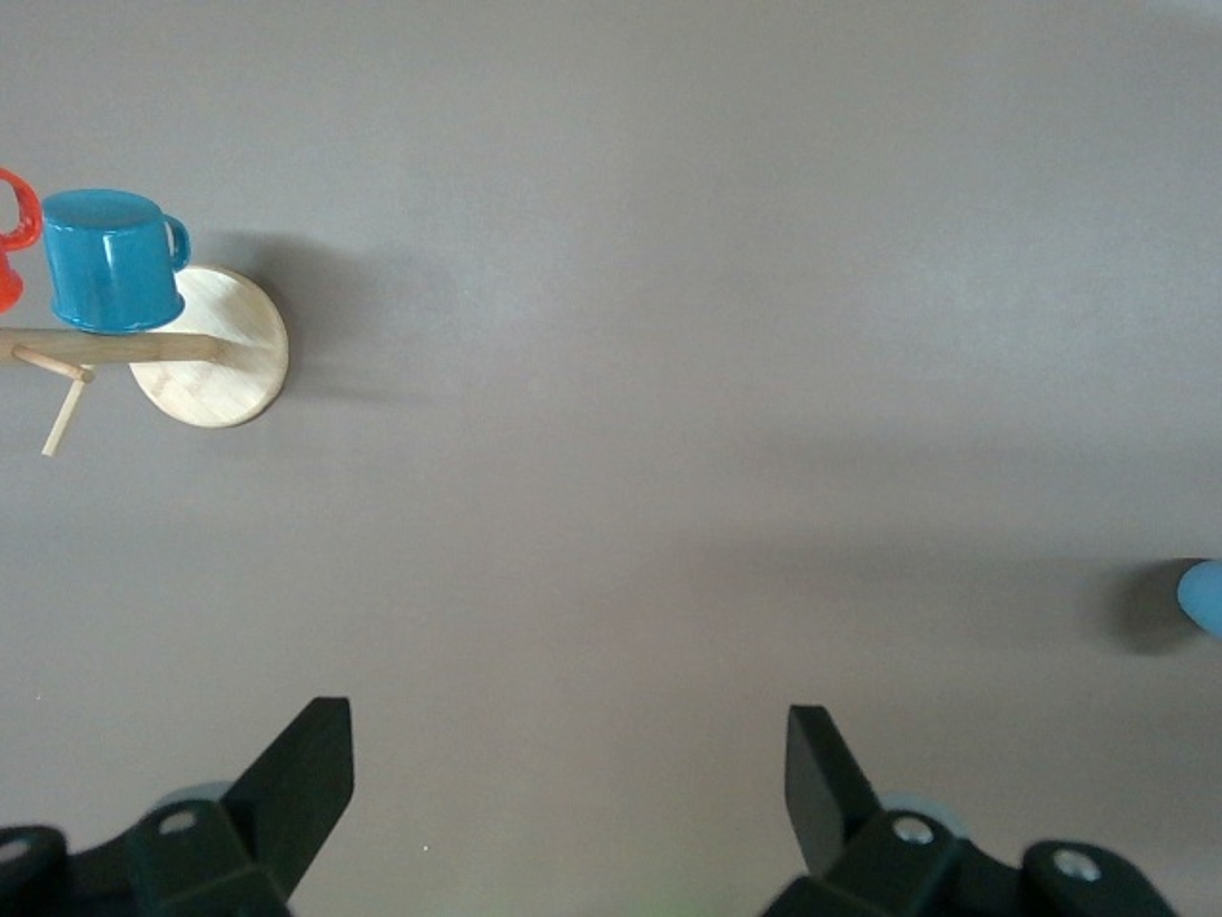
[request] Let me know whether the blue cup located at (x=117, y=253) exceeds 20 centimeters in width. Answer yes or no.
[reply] No
